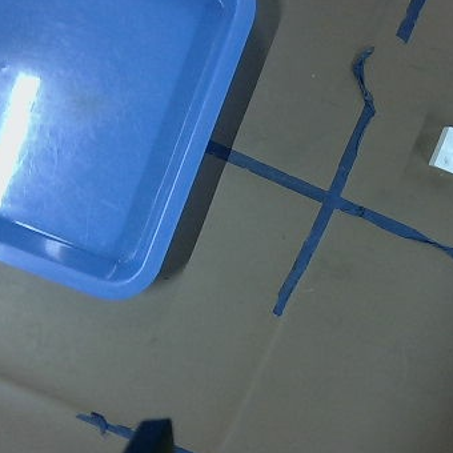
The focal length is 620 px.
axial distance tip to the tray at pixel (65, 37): 32.1cm.
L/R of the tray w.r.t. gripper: Left.
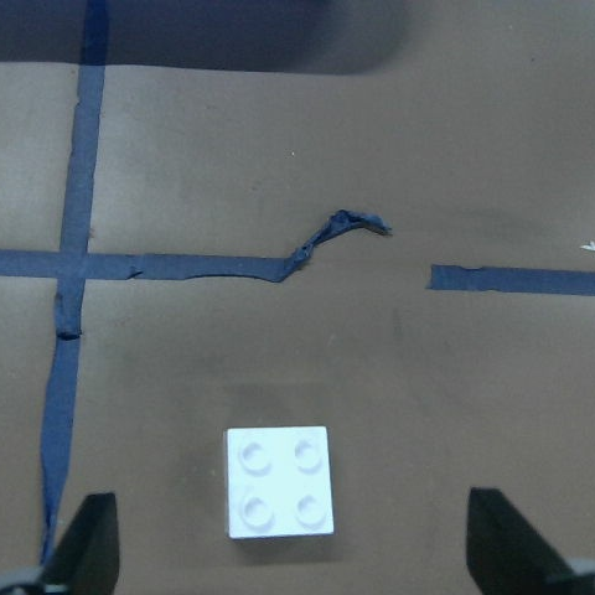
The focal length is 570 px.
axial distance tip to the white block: 2.0cm.
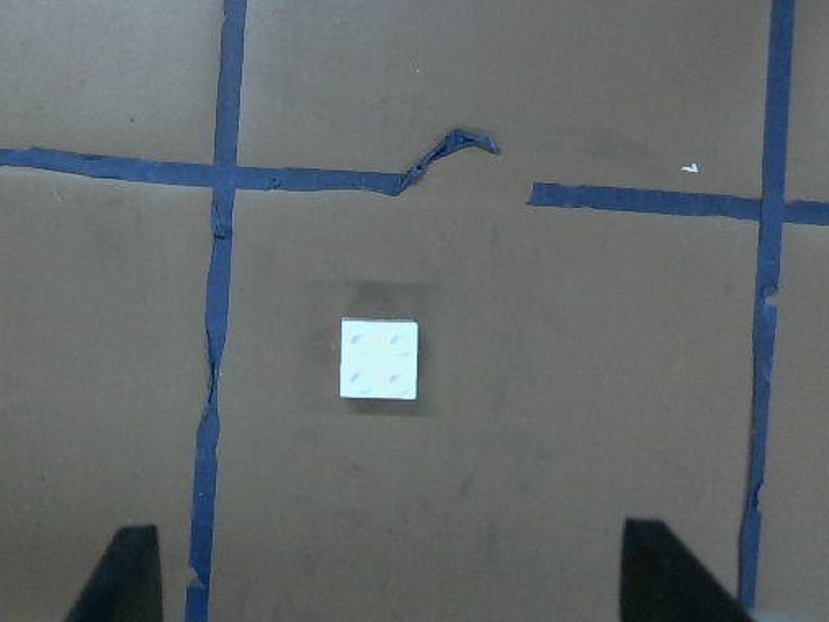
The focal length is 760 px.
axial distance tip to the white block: 15.7cm.
